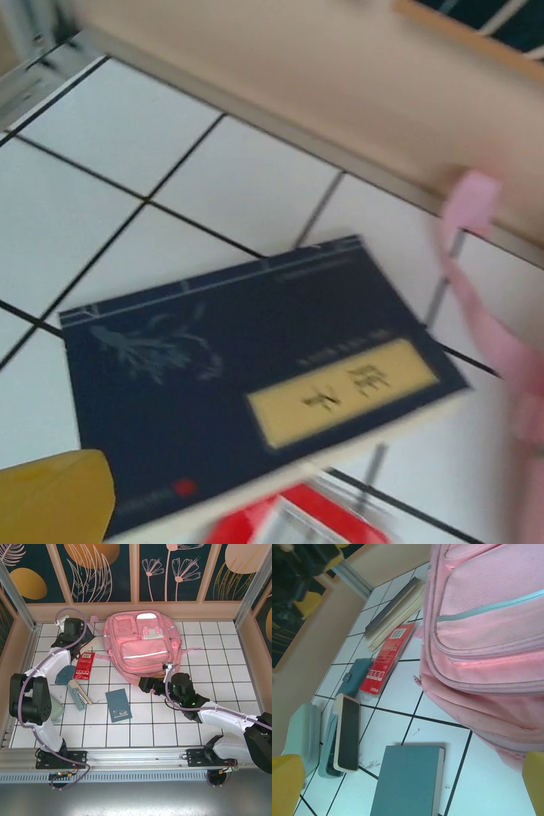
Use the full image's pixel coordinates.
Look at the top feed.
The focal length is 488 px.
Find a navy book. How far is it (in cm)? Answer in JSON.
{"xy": [248, 382], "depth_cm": 25.2}
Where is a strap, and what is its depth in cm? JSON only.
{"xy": [470, 203], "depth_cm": 35.3}
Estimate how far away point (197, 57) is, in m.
0.372
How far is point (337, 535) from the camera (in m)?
0.235
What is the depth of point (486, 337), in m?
0.320
